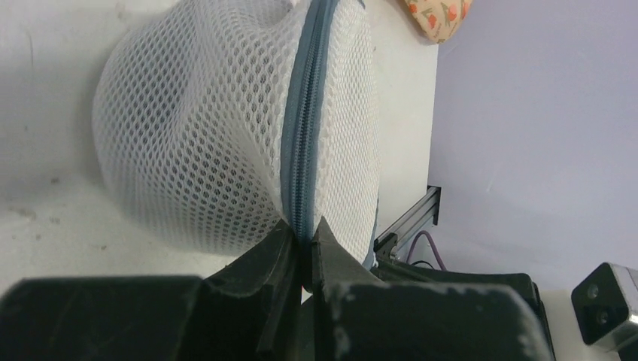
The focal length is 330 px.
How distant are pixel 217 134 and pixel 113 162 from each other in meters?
0.079

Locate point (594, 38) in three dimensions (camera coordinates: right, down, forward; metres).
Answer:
(0.407, -0.214, 0.472)

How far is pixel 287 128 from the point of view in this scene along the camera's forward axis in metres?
0.122

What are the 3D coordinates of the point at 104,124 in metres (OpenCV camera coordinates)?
(-0.116, -0.033, 0.175)

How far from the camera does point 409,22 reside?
45.6 cm

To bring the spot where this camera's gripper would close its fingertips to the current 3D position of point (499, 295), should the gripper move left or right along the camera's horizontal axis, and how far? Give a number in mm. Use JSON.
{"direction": "right", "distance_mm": 24}

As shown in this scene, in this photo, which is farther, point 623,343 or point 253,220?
point 623,343

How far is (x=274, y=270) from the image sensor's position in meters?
0.083

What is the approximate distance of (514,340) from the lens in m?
0.030

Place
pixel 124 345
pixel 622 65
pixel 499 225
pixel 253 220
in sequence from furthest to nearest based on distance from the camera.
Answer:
pixel 499 225 → pixel 622 65 → pixel 253 220 → pixel 124 345

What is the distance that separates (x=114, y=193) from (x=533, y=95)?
61.6 centimetres

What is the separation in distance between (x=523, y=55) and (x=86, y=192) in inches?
24.56

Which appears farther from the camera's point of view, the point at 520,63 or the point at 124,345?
the point at 520,63

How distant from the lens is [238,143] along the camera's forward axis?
0.136 meters

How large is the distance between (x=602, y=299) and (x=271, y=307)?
0.230 meters

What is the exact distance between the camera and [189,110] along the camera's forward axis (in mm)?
145

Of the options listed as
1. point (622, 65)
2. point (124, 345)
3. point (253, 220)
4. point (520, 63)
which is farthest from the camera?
point (520, 63)

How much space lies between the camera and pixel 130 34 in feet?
0.601

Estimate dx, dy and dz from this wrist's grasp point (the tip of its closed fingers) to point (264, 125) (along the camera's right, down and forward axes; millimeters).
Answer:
(-15, -39, -25)

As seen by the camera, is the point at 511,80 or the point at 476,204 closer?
the point at 511,80

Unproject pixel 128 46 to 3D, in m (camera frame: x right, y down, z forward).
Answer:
(-0.102, -0.074, 0.173)

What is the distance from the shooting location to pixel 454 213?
0.705m

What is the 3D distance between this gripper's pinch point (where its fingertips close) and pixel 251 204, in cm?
2.6

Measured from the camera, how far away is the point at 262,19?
0.474 feet

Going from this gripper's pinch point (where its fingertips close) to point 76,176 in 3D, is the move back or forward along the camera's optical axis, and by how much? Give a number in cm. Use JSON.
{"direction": "forward", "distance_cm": 3.5}

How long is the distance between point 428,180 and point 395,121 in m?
0.268

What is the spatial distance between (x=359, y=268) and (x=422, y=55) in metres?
0.508
